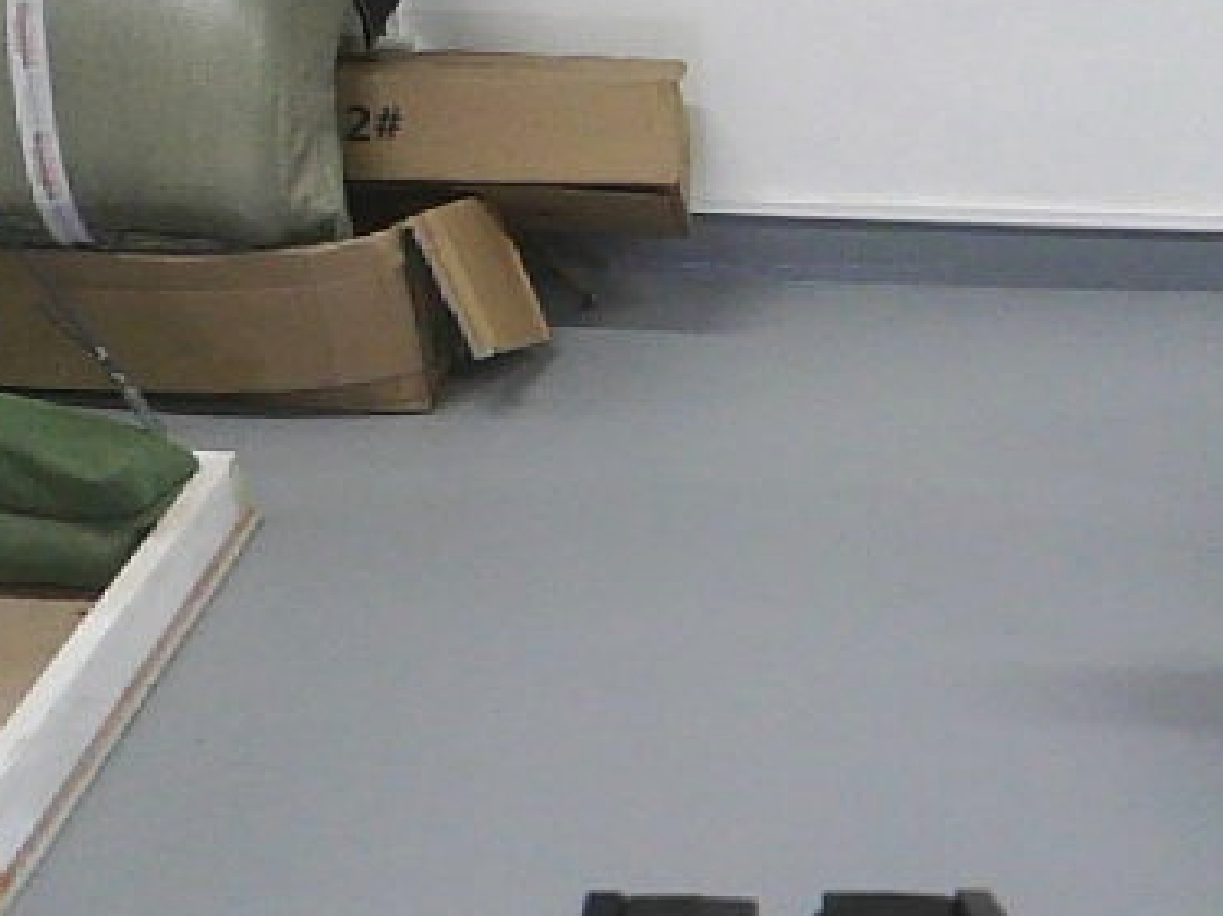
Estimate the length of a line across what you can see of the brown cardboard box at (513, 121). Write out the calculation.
Real span ≈ 24.1 cm
Edge pixels: (511, 227), (515, 57)
Apparent span = √((515 − 511)² + (227 − 57)²) = 170 px
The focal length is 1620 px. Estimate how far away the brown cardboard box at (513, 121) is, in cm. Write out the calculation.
Depth = focal length × real span ÷ apparent span = 1620 × 24.1 ÷ 170 = 229.7 cm
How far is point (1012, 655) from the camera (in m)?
1.774
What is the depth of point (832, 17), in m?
2.490
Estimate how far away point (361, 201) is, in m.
2.343
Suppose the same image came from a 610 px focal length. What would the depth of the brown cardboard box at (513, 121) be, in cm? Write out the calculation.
Depth = focal length × real span ÷ apparent span = 610 × 24.1 ÷ 170 = 86.5 cm
